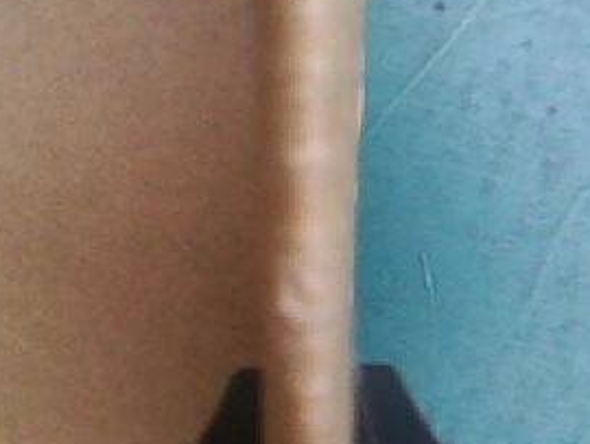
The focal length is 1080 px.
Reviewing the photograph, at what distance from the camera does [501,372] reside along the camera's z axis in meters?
0.229

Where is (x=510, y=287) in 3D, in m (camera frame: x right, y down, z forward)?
(0.045, 0.014, 0.226)

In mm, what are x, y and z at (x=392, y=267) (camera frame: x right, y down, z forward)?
(20, 10, 226)

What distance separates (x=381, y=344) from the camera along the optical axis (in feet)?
0.752

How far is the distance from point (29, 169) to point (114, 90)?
0.019 meters

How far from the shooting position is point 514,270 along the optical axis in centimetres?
22.5

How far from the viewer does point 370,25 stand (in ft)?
0.706

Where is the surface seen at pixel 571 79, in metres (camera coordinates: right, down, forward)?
(0.056, -0.029, 0.216)

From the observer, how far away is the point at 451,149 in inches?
8.67

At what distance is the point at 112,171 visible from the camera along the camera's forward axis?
0.167m

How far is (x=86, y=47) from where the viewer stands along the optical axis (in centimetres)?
16.2

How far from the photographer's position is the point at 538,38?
0.214m

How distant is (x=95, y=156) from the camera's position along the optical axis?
0.546 feet

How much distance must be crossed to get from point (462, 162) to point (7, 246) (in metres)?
0.095

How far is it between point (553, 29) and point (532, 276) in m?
0.051

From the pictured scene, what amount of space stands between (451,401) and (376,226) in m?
0.041

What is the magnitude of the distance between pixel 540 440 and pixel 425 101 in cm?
7.6
